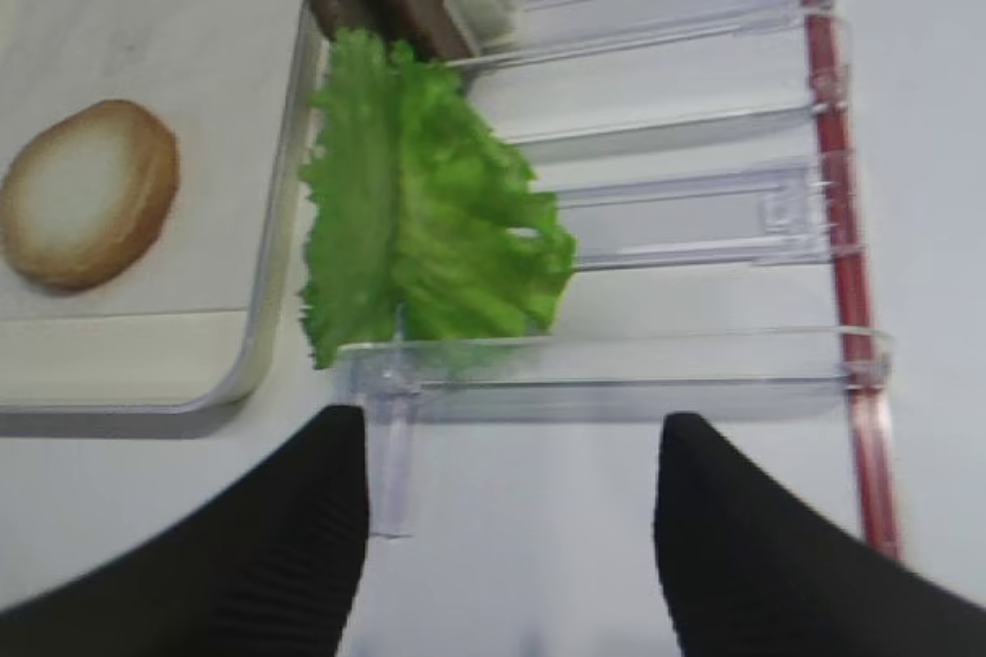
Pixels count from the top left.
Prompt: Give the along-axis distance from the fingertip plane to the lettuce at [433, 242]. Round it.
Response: The forward distance from the fingertips along the approach axis to the lettuce at [433, 242] is 0.15 meters.

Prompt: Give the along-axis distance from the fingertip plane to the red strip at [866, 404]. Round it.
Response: The forward distance from the fingertips along the approach axis to the red strip at [866, 404] is 0.12 meters.

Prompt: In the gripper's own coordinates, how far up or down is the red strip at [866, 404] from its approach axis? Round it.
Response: In the gripper's frame, the vertical correction needed to align with the red strip at [866, 404] is 0.06 meters down.

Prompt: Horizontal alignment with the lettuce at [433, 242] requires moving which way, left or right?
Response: In the photo, the lettuce at [433, 242] is found to the left of the gripper.

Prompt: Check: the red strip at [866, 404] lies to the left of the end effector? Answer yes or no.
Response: No

